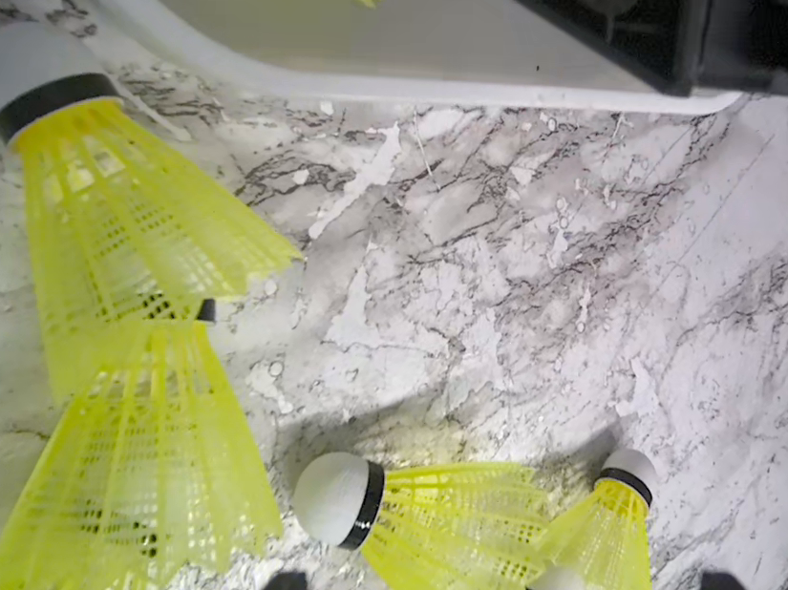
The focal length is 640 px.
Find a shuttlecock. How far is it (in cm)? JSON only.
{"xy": [444, 529], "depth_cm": 21.4}
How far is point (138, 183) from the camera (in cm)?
14.8
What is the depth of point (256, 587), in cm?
21.0
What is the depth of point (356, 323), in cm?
22.3
